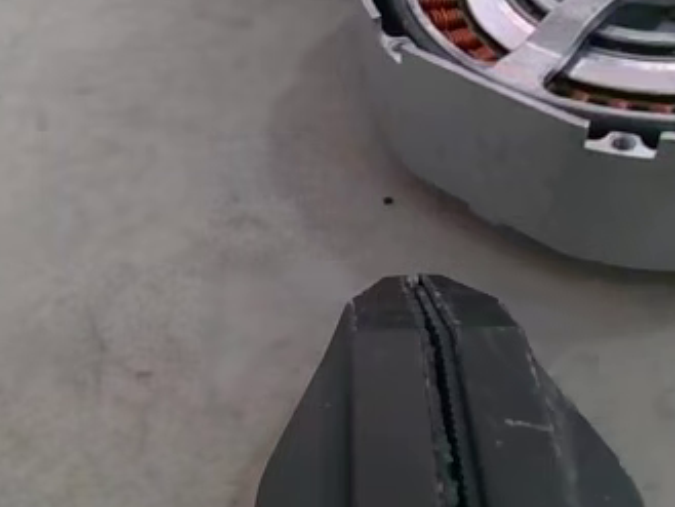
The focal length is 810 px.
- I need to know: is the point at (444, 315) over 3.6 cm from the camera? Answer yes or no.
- Yes
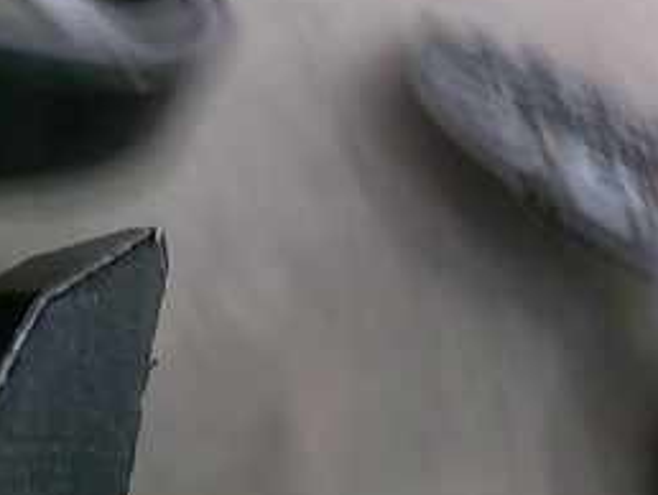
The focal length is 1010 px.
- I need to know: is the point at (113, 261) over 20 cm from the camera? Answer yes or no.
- No
